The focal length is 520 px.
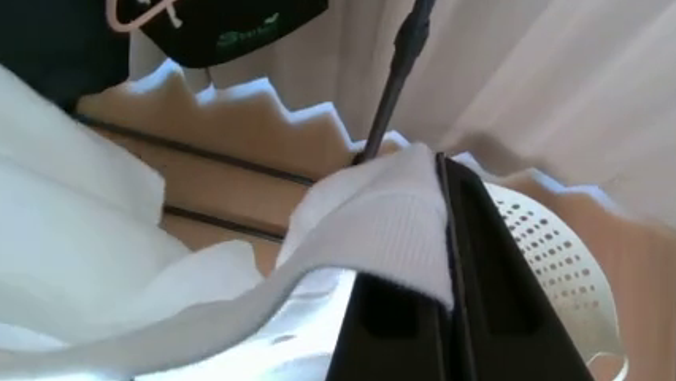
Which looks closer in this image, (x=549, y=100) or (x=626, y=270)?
(x=549, y=100)

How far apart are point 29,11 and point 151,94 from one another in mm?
907

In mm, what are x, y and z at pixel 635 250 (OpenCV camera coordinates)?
(859, 172, 1402)

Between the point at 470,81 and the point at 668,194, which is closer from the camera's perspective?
the point at 470,81

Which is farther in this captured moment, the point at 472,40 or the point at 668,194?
the point at 668,194

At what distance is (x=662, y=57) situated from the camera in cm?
81.9

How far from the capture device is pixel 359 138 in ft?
4.623

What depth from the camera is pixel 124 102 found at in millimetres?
1411

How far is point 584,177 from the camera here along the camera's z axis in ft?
4.300

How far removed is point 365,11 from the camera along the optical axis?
3.128 feet

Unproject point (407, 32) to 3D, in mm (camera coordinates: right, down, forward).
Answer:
(76, -171, 558)

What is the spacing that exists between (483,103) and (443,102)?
0.096 m

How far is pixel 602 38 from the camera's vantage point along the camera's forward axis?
83.3cm

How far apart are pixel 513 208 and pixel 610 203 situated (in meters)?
0.522

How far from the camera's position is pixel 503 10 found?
0.856m

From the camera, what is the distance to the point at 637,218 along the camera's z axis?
143.5 centimetres

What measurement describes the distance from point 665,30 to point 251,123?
0.995 metres

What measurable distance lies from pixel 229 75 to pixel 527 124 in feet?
2.381

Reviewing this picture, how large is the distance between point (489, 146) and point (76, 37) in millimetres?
986

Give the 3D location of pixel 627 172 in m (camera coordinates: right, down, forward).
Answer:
(0.723, -0.046, 1.217)

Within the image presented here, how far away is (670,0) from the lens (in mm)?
708
